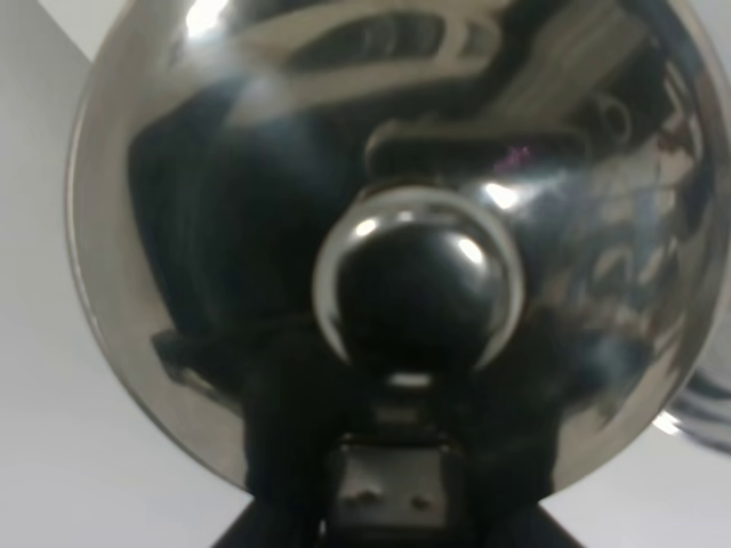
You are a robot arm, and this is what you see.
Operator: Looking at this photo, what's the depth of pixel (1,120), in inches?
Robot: Estimated at 13.1 inches.
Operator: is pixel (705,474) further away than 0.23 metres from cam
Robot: yes
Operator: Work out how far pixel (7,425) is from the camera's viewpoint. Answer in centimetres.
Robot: Depth: 37.3 centimetres.
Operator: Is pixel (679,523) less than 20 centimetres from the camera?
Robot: no
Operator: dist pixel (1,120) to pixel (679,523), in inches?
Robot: About 15.0 inches, straight-line.
